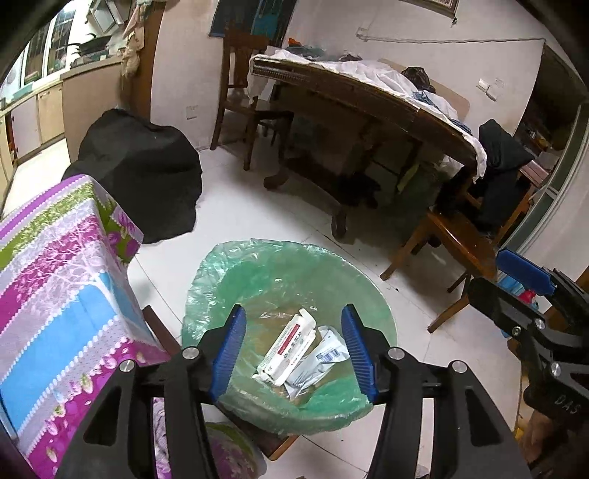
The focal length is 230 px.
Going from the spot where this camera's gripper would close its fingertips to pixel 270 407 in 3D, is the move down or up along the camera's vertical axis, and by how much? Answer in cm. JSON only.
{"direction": "down", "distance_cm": 11.0}

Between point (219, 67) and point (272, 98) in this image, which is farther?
point (219, 67)

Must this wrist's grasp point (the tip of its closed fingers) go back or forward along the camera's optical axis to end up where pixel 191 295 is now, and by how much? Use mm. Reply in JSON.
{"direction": "forward", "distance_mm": 110}

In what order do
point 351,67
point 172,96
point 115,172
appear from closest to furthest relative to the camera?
point 115,172
point 351,67
point 172,96

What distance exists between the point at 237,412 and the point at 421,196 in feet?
4.64

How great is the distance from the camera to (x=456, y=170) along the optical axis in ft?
3.44

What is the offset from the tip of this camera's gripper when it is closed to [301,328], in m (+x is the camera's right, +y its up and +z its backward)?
(0.012, -0.091, -0.227)

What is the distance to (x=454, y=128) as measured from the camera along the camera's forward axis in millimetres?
465

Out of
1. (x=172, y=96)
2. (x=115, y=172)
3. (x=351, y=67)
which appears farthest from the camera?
(x=172, y=96)

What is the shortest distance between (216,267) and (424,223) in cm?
80.1

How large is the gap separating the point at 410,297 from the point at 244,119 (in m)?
1.71

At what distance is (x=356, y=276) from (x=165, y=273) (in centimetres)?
74.0

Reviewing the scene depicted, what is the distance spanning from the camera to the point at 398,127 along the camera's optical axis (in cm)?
47.0

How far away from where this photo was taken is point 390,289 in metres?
1.01

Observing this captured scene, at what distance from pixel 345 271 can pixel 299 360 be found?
0.16 meters

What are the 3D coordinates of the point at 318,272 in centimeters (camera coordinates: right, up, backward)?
(3.7, -3.2, -34.0)

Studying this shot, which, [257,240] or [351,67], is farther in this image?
[351,67]

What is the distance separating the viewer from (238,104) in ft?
4.48

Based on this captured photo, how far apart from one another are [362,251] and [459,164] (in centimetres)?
83.2

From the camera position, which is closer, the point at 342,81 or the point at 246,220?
the point at 342,81

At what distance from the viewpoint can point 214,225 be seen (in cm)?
100.6

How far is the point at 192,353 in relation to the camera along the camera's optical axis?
0.07m

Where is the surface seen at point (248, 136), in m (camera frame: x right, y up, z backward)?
(-0.287, 0.722, -1.271)

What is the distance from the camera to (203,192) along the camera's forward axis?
3.783 ft

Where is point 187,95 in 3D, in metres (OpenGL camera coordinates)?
(-0.685, 1.003, -1.075)

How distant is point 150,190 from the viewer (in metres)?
0.85

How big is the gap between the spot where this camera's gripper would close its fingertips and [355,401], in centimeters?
15.8
